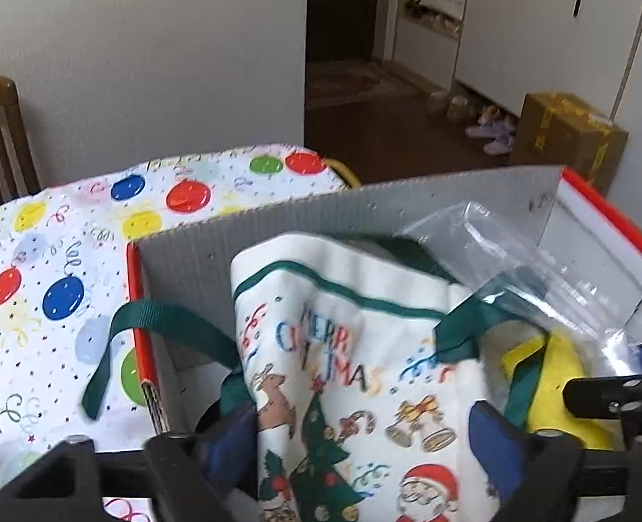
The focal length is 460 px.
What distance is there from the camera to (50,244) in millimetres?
373

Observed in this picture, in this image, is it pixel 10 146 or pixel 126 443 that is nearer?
pixel 126 443

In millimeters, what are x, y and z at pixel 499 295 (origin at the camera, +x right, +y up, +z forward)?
(85, -16, 211)

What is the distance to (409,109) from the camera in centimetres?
238.0

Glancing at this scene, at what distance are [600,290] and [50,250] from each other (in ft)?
1.44

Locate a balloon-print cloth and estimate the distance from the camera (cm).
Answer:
(27, 269), 35.2 cm

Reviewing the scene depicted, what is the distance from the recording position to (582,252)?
27.6 cm

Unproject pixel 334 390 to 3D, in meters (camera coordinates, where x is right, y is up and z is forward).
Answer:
(0.006, -0.056, 0.197)

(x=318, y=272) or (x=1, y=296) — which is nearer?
(x=318, y=272)

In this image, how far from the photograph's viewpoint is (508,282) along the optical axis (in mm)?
216

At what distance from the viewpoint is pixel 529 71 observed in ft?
5.98

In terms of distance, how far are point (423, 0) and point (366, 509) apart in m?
2.89

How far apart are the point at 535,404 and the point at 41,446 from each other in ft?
0.94

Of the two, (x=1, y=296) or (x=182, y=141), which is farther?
(x=182, y=141)

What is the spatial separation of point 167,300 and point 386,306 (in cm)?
11.6

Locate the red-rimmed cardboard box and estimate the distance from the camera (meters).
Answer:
(605, 207), 0.250 meters

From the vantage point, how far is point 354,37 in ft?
9.08

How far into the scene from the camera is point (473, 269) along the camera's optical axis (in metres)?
0.23

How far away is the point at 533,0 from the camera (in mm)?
1653
